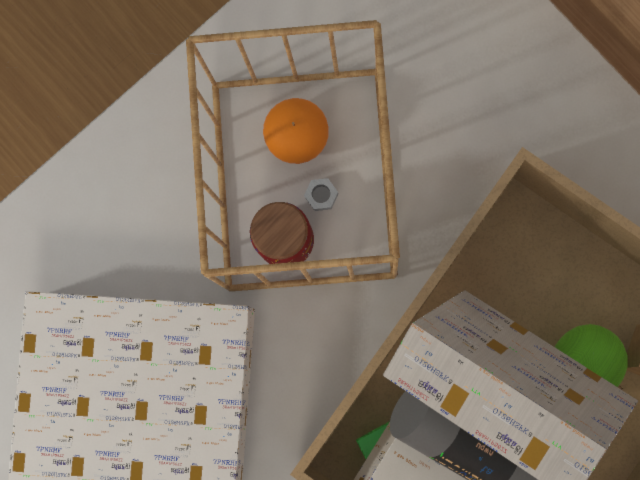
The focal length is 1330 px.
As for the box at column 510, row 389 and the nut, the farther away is the nut.
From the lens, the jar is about 4 ft away.
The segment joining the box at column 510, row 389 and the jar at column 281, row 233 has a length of 1 ft.
